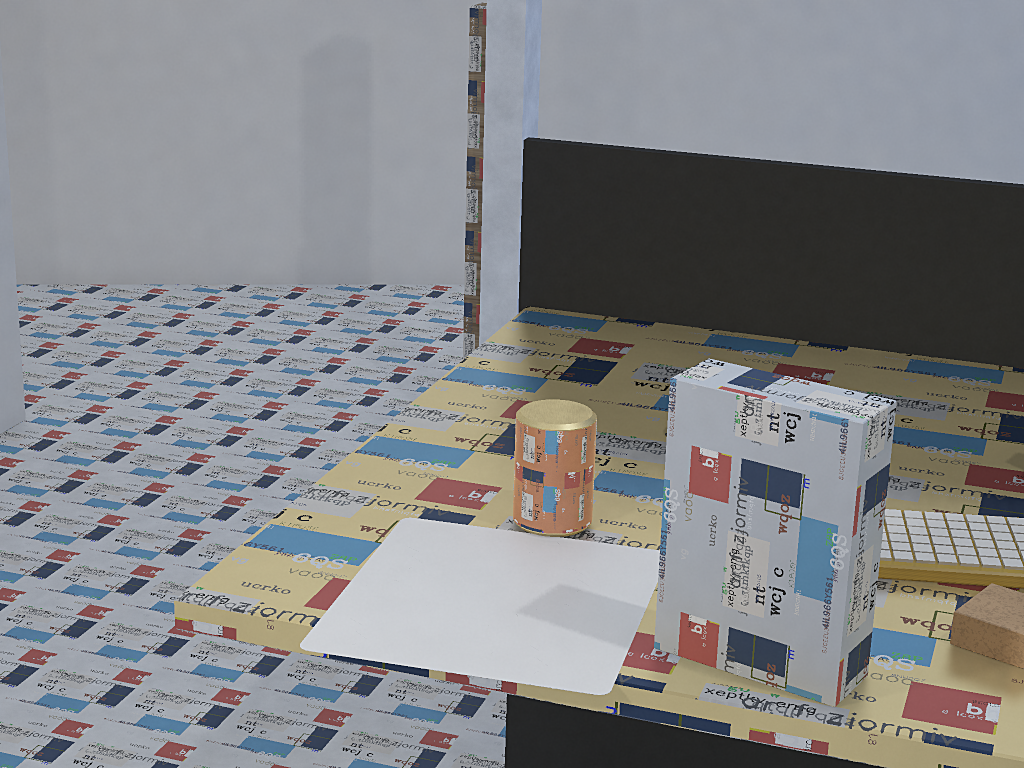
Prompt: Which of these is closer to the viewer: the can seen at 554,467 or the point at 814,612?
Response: point at 814,612

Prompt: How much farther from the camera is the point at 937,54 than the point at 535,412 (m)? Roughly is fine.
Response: 3.4

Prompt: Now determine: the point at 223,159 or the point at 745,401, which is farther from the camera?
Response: point at 223,159

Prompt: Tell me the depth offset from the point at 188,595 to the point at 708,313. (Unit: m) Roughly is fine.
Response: 0.7

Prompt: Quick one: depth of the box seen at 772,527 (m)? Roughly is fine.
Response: 1.3

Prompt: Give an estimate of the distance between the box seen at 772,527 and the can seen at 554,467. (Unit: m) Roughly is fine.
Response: 0.3

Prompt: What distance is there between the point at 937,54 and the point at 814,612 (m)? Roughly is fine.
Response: 4.0

